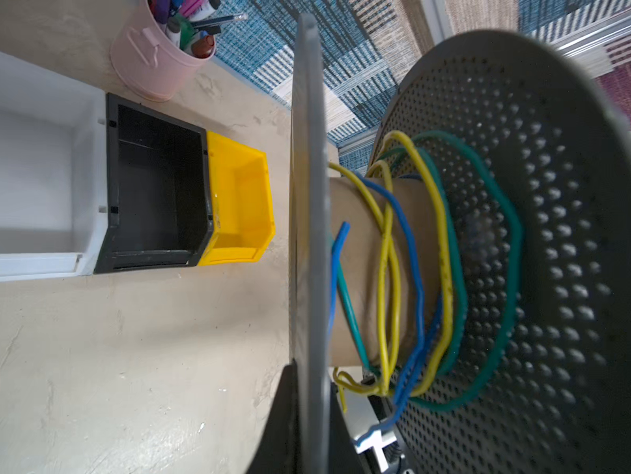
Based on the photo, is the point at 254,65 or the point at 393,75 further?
the point at 393,75

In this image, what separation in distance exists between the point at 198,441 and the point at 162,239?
27.3 centimetres

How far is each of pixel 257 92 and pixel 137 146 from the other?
0.325m

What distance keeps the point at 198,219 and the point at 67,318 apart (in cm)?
17.1

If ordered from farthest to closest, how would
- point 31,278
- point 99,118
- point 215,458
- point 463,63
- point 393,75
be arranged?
1. point 393,75
2. point 215,458
3. point 99,118
4. point 31,278
5. point 463,63

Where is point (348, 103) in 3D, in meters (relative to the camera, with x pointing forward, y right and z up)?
(0.750, 0.091, 0.358)

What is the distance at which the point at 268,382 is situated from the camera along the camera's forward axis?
1.629ft

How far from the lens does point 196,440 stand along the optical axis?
1.232 feet

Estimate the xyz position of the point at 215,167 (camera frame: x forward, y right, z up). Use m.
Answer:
(0.469, -0.180, 0.118)

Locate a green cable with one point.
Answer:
(516, 239)

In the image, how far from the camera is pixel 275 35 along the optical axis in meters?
0.527

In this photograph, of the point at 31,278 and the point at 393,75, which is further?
the point at 393,75

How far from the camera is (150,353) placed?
0.345 metres

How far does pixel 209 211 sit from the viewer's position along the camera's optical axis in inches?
14.14

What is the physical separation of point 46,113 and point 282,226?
0.402 m

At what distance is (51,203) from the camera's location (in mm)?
285

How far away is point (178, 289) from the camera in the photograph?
388mm

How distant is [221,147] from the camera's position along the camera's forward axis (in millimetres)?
412

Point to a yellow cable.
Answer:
[381, 286]
